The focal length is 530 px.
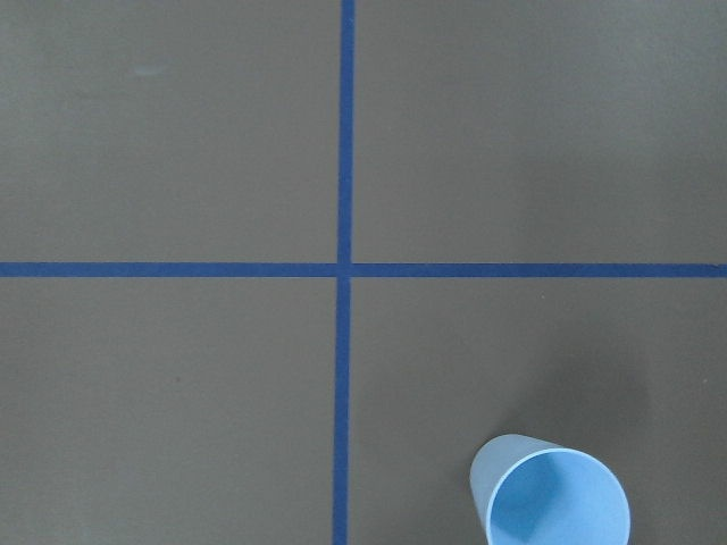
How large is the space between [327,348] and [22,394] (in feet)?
0.683

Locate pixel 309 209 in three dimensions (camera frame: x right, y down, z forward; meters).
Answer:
(-0.038, -0.046, 0.372)

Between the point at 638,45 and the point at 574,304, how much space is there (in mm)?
201

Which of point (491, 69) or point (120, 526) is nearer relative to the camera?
point (120, 526)

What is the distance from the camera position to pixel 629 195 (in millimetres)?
383

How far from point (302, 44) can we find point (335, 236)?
142 mm

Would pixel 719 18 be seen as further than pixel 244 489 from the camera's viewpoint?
Yes

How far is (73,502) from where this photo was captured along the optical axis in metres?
0.352

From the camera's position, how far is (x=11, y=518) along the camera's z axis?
0.349 metres

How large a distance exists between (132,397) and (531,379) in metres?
0.275

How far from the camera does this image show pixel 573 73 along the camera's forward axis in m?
0.388

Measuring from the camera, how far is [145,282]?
1.193ft

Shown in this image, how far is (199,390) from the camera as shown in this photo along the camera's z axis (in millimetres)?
360

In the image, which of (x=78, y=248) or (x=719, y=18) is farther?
(x=719, y=18)

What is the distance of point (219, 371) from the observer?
0.361 metres

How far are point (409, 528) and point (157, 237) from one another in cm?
26.5

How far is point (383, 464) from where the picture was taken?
0.362 metres

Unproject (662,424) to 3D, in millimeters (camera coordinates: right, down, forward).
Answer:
(212, 106, 373)

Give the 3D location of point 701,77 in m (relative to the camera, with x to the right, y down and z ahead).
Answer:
(0.253, -0.148, 0.393)

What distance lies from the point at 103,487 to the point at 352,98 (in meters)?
0.318

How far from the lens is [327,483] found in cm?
36.0
